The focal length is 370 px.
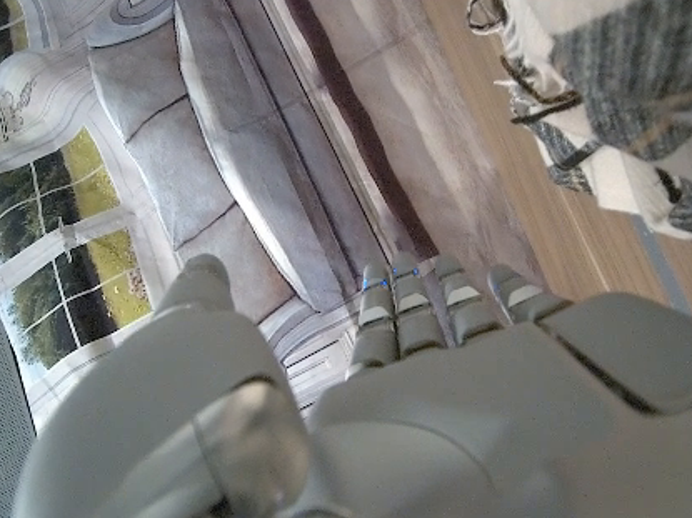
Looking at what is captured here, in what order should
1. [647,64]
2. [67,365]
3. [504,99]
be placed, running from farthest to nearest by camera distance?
[67,365] → [504,99] → [647,64]

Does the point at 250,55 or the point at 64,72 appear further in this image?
the point at 64,72

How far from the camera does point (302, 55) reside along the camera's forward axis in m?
0.589

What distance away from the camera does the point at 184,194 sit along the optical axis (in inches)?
24.11

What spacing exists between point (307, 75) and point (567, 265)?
0.446 m

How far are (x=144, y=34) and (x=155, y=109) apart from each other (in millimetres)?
157

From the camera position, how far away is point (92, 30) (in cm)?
68.9

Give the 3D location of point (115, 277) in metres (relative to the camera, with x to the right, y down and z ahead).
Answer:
(-0.375, 0.028, 0.618)

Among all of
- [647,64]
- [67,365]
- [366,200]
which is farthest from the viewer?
[67,365]

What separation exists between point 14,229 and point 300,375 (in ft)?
1.804

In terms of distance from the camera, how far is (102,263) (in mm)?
623

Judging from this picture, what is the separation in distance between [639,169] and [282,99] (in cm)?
49.6

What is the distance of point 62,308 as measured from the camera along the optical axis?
612 mm

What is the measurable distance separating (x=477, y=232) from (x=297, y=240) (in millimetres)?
258

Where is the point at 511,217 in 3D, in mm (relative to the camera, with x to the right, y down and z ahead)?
(233, -54, 515)

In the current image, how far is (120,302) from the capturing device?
61.3 cm

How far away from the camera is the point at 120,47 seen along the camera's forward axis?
66.2 cm

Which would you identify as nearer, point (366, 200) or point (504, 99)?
point (504, 99)

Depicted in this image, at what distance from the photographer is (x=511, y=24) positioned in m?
0.236

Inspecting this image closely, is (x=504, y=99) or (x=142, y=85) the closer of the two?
(x=504, y=99)

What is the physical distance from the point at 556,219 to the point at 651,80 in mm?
349

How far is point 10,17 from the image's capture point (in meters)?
0.734

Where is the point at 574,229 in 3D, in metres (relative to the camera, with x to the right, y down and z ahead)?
(0.227, -0.027, 0.361)
